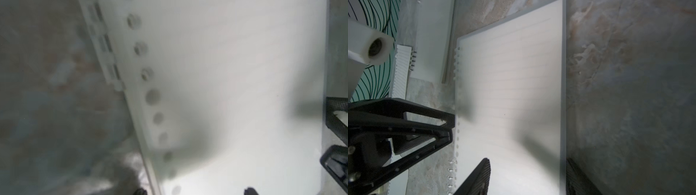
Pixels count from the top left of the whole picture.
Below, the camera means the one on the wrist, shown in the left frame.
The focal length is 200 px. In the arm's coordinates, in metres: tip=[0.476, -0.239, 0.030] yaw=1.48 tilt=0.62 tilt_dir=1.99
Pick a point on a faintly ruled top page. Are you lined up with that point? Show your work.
Faintly ruled top page: pixel (222, 40)
Spot straight below the gripper: (178, 174)
Error right in the picture ≈ 0.024 m
Error up in the picture ≈ 0.068 m
Picture right, in the arm's axes = (cos(yaw), sin(yaw)) = (cos(1.48), sin(1.48)) = (0.091, 0.996)
Picture up, in the arm's axes = (-sin(yaw), cos(yaw)) = (-0.996, 0.091)
Move = error right · picture right + error up · picture up = 0.024 · (0.091, 0.996) + 0.068 · (-0.996, 0.091) = (-0.066, 0.030) m
New position = tip + move = (0.476, -0.239) + (-0.066, 0.030) = (0.410, -0.209) m
Length of the move = √((-0.066)² + 0.030²) = 0.072 m
Lined up (within 0.02 m)? 0.072 ≥ 0.02, so no
